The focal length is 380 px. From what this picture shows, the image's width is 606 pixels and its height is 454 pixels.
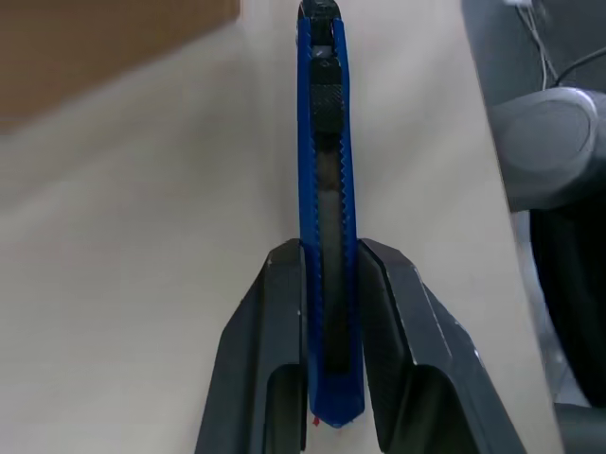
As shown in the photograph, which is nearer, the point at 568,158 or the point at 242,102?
the point at 242,102

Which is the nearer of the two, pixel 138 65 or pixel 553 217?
pixel 138 65

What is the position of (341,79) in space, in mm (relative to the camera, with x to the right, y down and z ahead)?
(11, -42, 106)

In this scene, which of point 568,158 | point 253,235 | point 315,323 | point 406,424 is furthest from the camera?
point 568,158

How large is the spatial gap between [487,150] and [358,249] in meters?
0.084

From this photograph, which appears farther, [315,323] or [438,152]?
[438,152]

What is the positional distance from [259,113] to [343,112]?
50mm

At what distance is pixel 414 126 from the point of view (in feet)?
0.478

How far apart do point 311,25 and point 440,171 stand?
2.71 inches

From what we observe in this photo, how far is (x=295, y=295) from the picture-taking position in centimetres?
6.9

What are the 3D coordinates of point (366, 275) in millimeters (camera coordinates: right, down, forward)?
(14, 11, 83)

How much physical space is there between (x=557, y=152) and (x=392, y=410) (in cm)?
27.7

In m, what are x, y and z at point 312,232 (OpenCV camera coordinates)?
(0.003, 0.001, 0.094)

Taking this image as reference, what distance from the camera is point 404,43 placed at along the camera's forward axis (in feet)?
0.533

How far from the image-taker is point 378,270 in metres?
0.078

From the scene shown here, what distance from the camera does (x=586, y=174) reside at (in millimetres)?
259

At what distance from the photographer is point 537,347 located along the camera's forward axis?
0.384 ft

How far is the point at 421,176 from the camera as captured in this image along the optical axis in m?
0.137

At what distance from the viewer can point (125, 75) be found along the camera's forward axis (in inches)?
5.20

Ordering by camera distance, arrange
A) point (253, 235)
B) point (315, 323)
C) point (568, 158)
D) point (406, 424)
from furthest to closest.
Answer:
point (568, 158), point (253, 235), point (315, 323), point (406, 424)

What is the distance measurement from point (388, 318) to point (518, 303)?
7.9cm

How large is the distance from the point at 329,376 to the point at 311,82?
7.8cm

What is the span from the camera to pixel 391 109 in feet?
0.486
